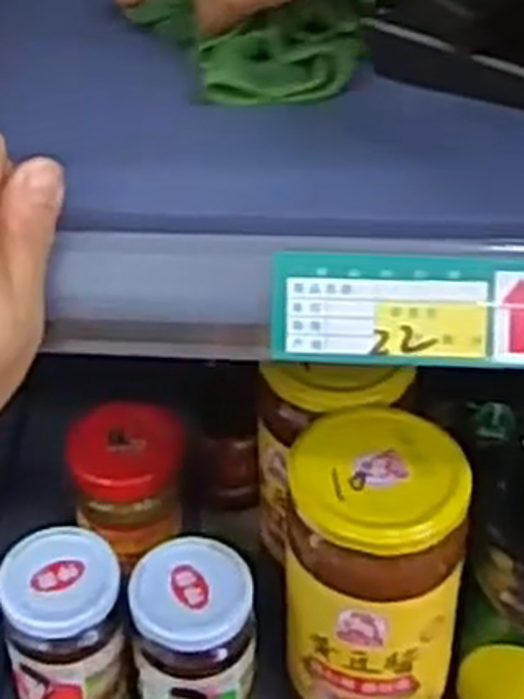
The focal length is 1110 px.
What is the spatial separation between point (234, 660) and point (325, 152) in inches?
10.41

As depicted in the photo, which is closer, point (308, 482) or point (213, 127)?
point (213, 127)

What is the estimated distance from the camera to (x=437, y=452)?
542 mm

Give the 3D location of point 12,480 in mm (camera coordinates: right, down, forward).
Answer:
(-172, 88, 776)

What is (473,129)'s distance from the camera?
0.438 meters

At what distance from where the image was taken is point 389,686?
57.8cm

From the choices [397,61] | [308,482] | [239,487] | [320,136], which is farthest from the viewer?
[239,487]

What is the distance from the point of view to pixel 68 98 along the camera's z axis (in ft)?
1.553

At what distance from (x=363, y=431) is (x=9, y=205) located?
24.8cm

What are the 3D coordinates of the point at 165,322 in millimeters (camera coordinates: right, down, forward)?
(-45, -13, 522)

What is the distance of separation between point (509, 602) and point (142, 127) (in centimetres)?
28.0

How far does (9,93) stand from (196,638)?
0.271 meters

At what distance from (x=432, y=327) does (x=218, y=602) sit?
0.756ft

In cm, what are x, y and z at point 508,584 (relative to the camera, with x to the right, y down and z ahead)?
(11.3, 10.6, 54.5)

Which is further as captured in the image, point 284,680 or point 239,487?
point 239,487

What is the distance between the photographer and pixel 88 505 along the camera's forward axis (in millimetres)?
668

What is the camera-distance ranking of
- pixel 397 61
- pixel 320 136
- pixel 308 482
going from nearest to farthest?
pixel 397 61 → pixel 320 136 → pixel 308 482

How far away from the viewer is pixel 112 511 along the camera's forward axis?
0.669 metres

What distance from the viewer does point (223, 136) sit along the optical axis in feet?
1.519

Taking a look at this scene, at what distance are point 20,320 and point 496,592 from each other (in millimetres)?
294

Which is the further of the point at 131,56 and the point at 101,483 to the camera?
the point at 101,483

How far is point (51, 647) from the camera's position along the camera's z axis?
0.570 metres

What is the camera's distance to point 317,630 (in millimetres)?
574
